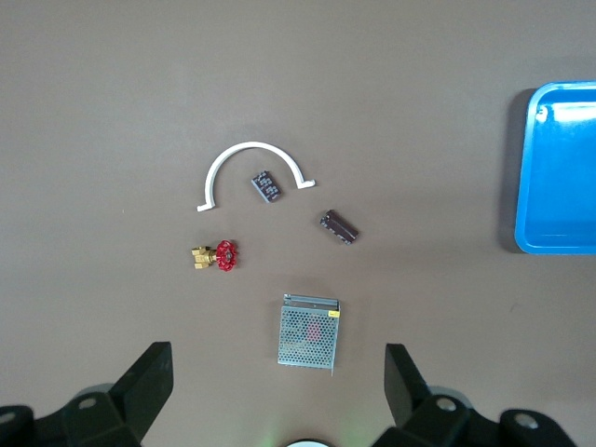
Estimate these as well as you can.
Input: Calculate the end-effector-frame translation, excluding approach, that aligns the gripper with the white curved clip. In centimeters, please. Answer in JSON. Use signs: + is right and up.
Output: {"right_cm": 1.3, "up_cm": 9.5}
